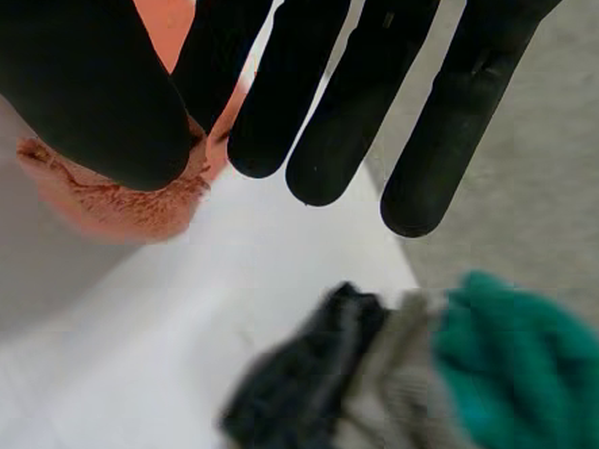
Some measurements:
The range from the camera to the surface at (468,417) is 29.3 cm.
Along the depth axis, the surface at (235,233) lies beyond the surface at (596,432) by 14.0 cm.
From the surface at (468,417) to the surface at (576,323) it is 7.4 cm.
